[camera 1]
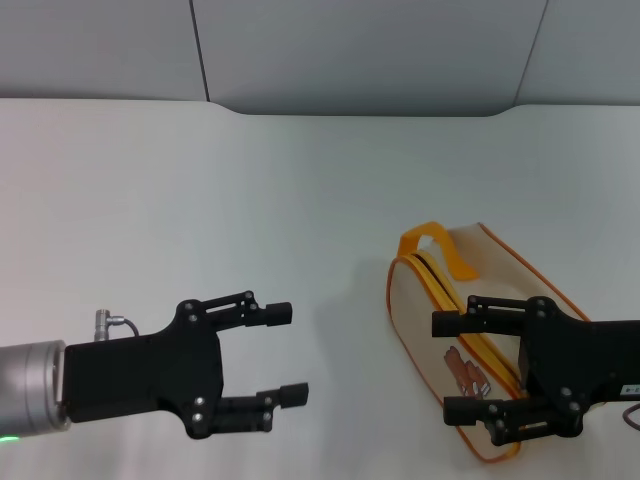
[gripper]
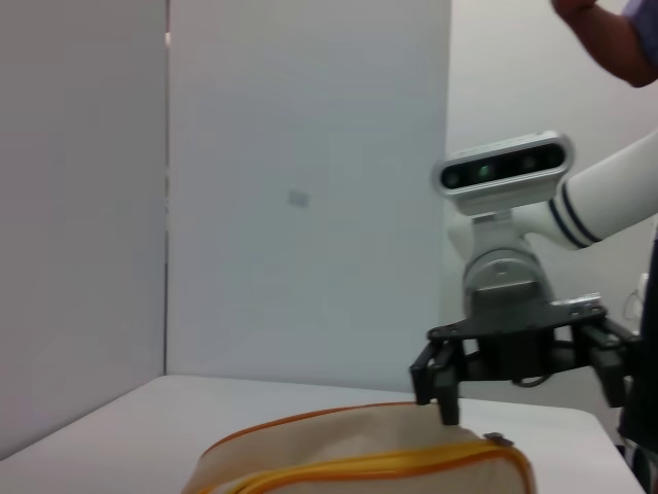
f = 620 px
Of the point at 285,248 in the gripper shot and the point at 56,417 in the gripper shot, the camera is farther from the point at 285,248 in the gripper shot.
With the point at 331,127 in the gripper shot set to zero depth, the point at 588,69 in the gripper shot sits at 25 inches.
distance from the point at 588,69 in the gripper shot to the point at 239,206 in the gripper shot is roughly 41 inches
